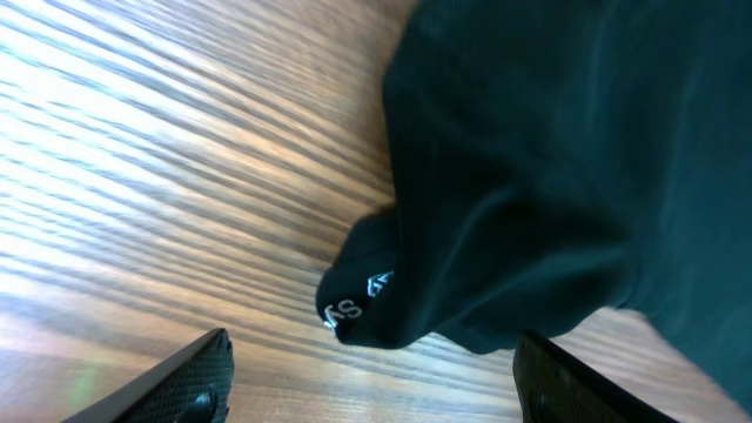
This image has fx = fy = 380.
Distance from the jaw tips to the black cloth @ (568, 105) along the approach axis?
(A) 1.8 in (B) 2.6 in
B
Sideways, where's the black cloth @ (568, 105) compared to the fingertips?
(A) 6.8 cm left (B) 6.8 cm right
B
